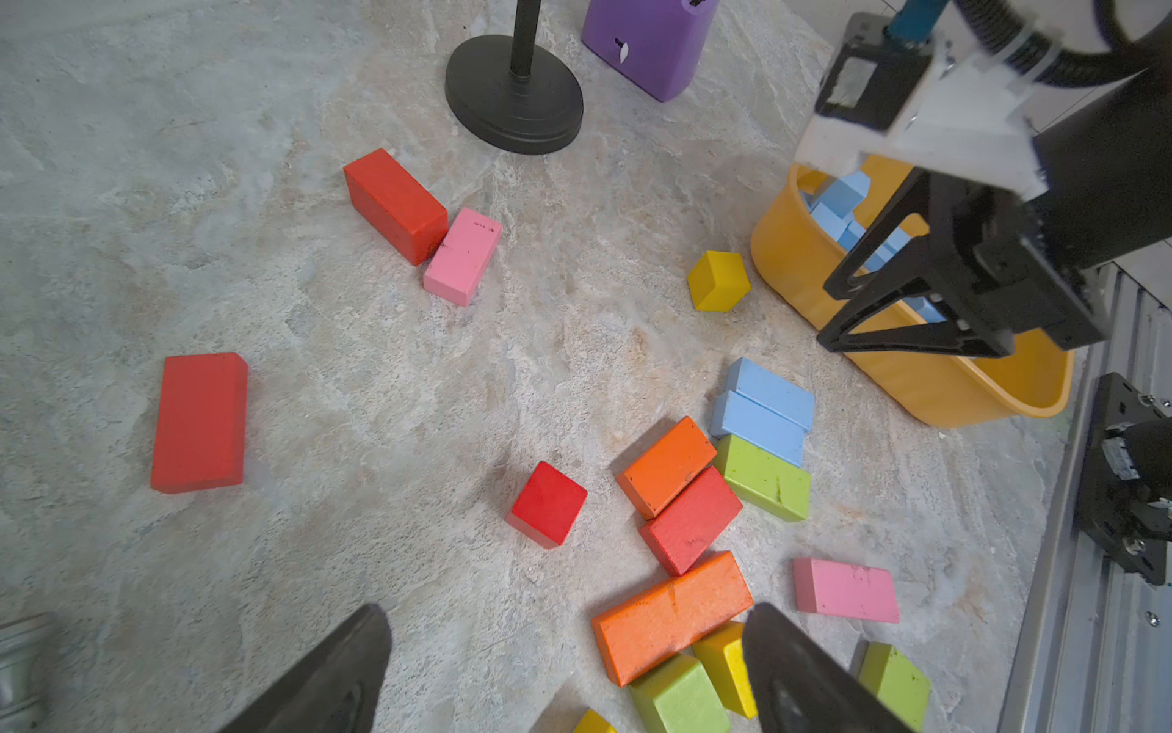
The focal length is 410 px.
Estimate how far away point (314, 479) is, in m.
0.20
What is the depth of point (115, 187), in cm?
22.9
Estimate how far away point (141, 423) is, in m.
0.19
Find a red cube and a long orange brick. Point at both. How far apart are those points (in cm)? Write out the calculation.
Red cube: at (549, 506), depth ≈ 19.6 cm
Long orange brick: at (672, 614), depth ≈ 20.8 cm
Gap in the image plane ≈ 8.2 cm
Depth gap = 20.8 - 19.6 = 1.2 cm
Distance = √(gap in the image plane² + depth gap²) = √(8.2² + 1.2²) = 8.3 cm
